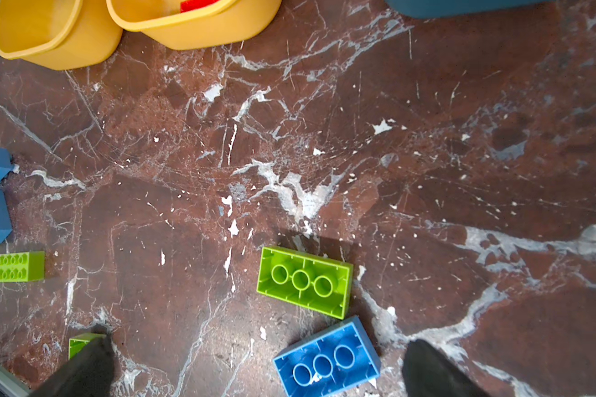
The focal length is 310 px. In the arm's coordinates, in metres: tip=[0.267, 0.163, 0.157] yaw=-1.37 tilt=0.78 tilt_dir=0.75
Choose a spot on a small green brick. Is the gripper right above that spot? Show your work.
Small green brick: pixel (306, 280)
Spot straight below the gripper: (338, 287)
Gap right in the picture ≈ -0.023 m
Gap up in the picture ≈ 0.003 m
Picture right, in the arm's axes = (cos(yaw), sin(yaw)) = (cos(-1.37), sin(-1.37)) = (0.199, -0.980)
Picture up, in the arm's axes = (-sin(yaw), cos(yaw)) = (0.980, 0.199)
Move = gap right × picture right + gap up × picture up = -0.023 × (0.199, -0.980) + 0.003 × (0.980, 0.199) = (-0.002, 0.023) m
Target = tip + move = (0.267, 0.163) + (-0.002, 0.023) = (0.265, 0.186) m
Length of the move = √((-0.002)² + 0.023²) = 0.023 m
Lined up (within 0.02 m)? 0.023 ≥ 0.02, so no
